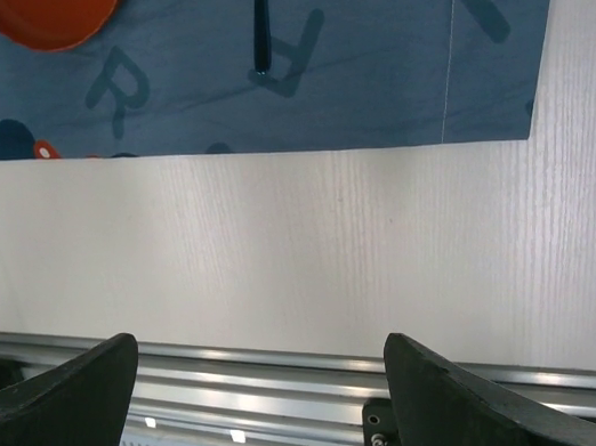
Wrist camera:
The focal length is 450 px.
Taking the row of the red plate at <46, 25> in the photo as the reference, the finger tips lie below it.
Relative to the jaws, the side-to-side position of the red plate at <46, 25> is 0.171 m to the left.
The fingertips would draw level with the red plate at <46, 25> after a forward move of 0.294 m.
